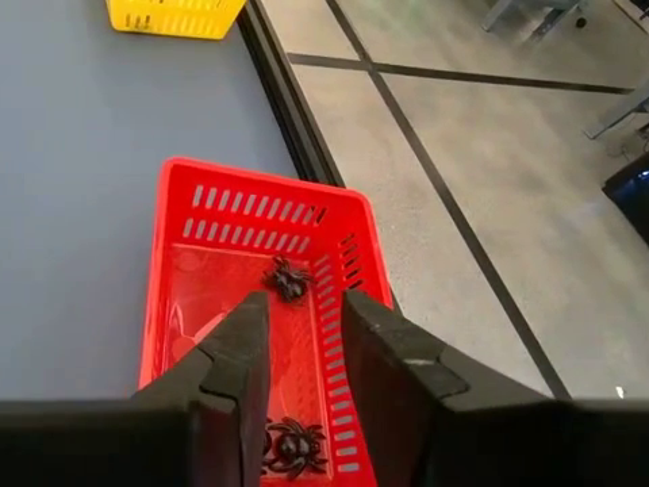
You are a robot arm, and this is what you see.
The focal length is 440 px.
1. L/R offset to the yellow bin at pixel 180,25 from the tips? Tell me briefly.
My estimate is 0.073 metres to the left.
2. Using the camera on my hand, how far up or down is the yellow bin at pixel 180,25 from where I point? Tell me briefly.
Around 0.095 metres up, I think.
